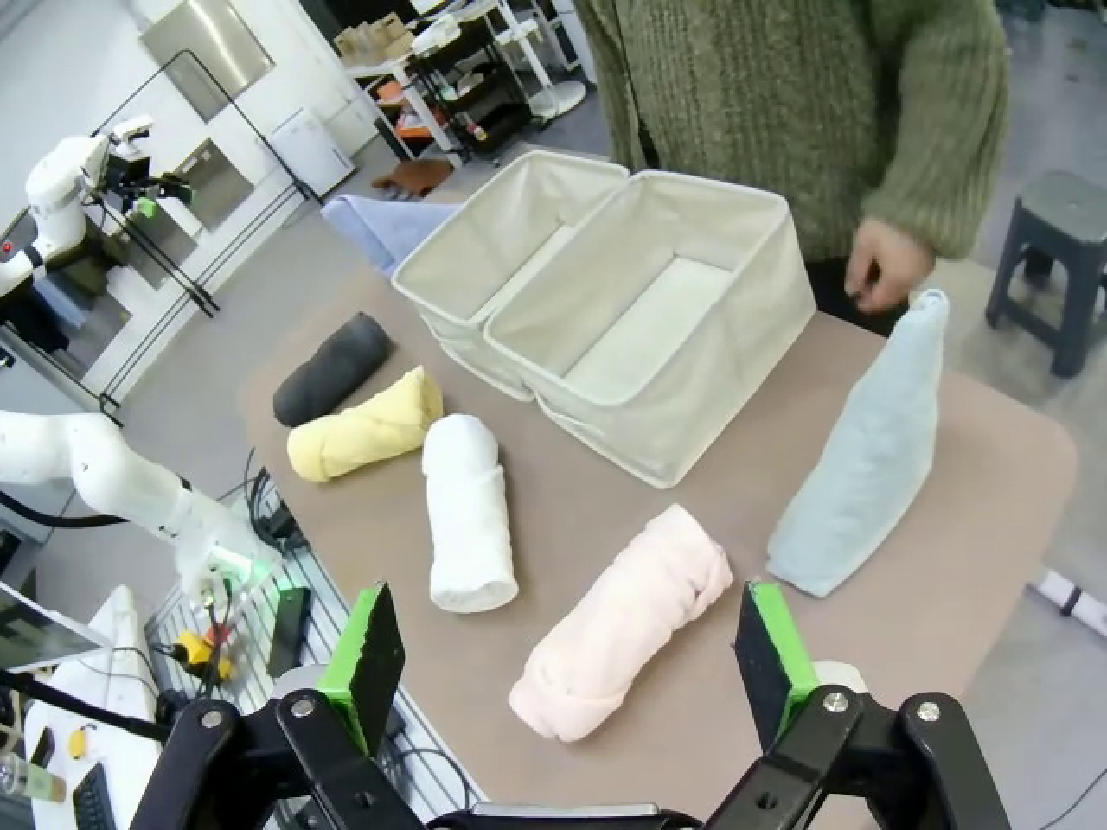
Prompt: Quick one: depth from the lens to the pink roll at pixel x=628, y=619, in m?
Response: 0.475

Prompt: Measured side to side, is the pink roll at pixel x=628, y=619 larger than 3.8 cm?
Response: yes

